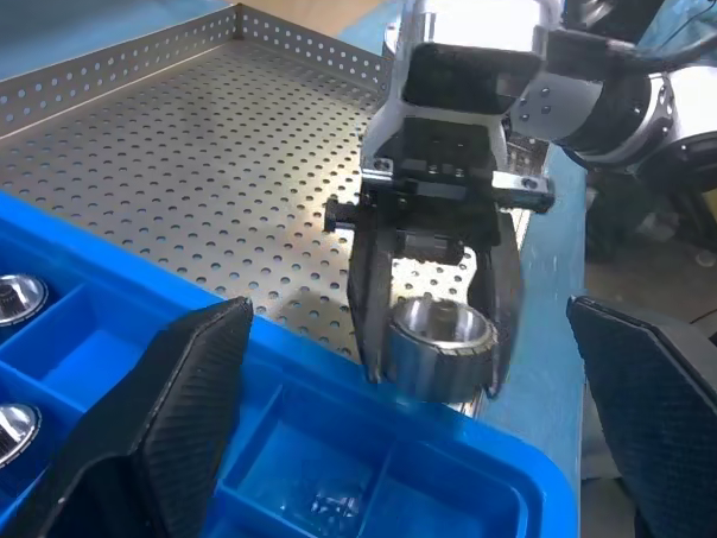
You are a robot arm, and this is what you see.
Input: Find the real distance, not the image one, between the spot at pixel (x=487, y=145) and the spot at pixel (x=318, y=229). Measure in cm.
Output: 19.0cm or so.
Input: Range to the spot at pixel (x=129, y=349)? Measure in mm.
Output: 238mm.
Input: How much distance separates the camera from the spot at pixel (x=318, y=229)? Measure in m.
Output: 0.349m or so.
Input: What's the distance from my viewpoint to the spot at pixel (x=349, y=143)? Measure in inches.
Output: That's 17.5in.
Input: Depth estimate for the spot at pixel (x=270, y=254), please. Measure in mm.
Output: 321mm, roughly.
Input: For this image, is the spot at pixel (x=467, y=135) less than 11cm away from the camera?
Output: No.
